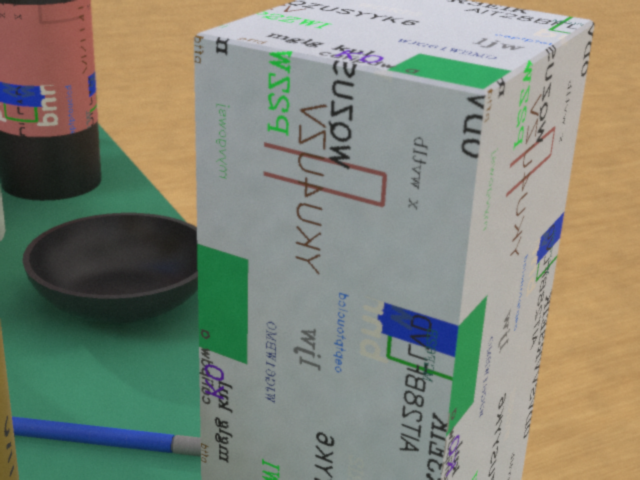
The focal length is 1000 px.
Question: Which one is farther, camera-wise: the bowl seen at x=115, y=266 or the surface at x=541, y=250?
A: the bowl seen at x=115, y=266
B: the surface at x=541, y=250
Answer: A

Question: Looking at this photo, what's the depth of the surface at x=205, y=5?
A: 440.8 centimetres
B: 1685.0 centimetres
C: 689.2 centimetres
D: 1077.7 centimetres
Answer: A

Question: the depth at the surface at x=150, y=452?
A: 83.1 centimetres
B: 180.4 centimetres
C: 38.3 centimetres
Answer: C

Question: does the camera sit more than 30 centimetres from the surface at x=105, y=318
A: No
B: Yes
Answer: B

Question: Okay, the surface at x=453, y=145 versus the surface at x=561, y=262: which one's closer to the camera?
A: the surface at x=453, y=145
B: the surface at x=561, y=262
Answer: A

